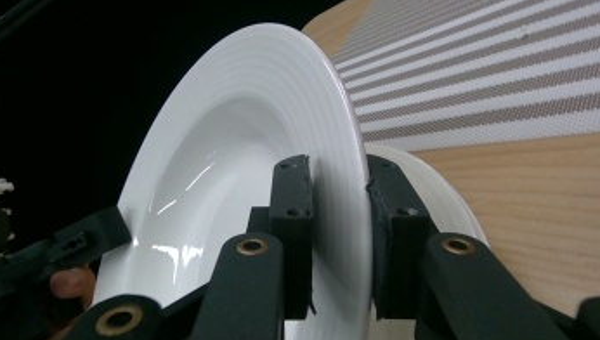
Prompt: top plate visible? Reply YES or NO.
Response: YES

Prompt: What distance separates point column 283, row 200 from the camera?
Response: 79 mm

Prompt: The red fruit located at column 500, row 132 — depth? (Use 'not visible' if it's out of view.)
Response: not visible

